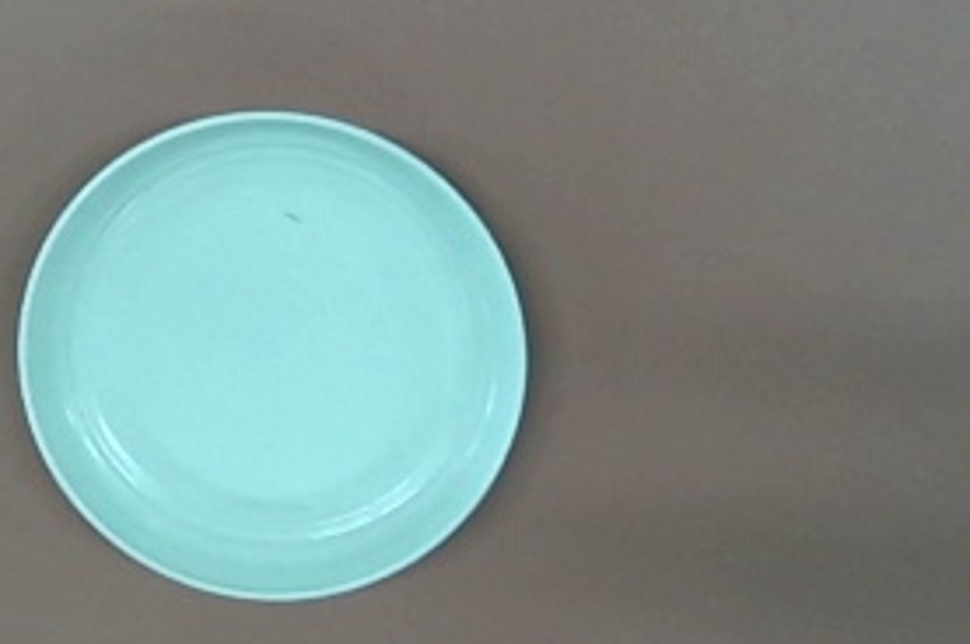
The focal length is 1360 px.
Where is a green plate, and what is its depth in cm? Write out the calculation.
Pixel: (274, 355)
Edge pixels: (19, 357), (530, 357)
Apparent size = 530 - 19 = 511 px
Real size: about 20.0 cm
Distance = focal length * real size / apparent size = 1360 * 20.0 / 511 = 53.2 cm
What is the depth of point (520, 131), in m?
0.528
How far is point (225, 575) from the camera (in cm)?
56.1
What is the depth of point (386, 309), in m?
0.542
